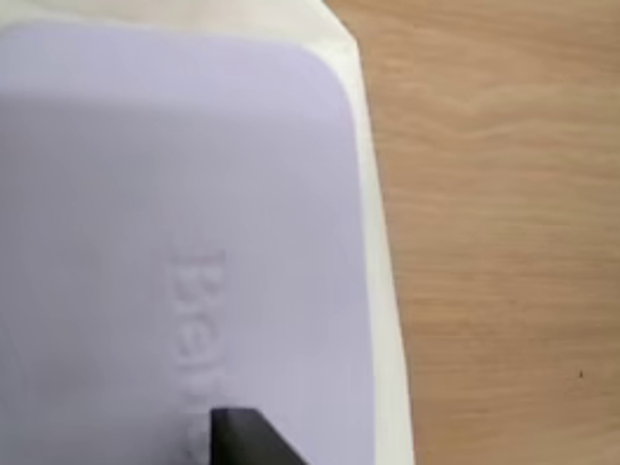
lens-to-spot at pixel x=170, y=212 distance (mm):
125
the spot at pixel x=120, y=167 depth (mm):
120
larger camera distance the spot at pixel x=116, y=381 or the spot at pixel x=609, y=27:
spot at pixel x=609, y=27
